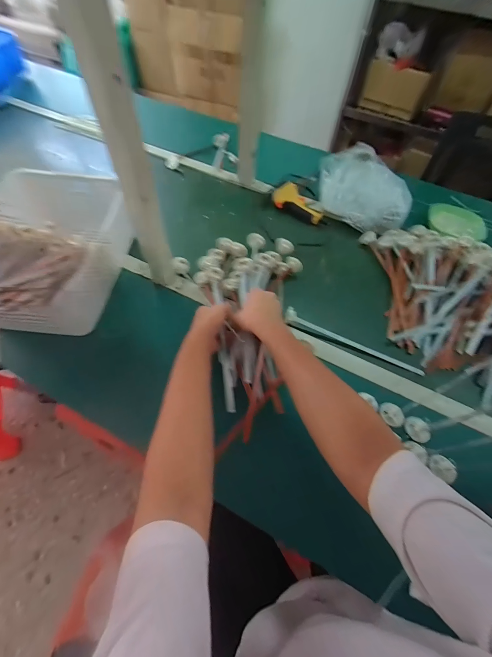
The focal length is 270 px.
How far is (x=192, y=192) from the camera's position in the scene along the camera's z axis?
888mm

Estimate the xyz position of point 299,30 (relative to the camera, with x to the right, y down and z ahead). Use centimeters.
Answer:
(31.5, -174.5, 158.8)

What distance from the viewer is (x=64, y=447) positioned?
1.127 metres

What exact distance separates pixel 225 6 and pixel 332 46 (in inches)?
28.59

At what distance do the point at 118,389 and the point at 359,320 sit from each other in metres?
0.579

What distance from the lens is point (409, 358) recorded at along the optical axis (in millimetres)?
557

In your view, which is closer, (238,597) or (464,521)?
(464,521)

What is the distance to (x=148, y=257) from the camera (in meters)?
0.546

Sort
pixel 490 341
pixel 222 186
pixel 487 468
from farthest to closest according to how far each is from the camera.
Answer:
1. pixel 222 186
2. pixel 490 341
3. pixel 487 468

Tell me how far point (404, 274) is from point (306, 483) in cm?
53.4

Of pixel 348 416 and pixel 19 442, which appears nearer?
pixel 348 416

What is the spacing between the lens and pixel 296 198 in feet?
2.558

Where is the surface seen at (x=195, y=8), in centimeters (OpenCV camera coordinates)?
(-32.0, -200.8, 170.2)

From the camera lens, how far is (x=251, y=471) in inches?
18.51

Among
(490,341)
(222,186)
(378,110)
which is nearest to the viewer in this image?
(490,341)

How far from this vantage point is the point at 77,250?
0.495 m

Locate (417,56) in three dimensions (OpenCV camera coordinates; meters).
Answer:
(0.923, -1.458, 1.454)

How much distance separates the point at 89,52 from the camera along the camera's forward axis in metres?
0.301

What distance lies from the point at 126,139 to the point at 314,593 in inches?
30.65

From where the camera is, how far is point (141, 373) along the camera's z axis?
0.628 metres

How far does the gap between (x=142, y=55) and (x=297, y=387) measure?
110.44 inches

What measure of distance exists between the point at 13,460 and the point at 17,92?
154.5 cm
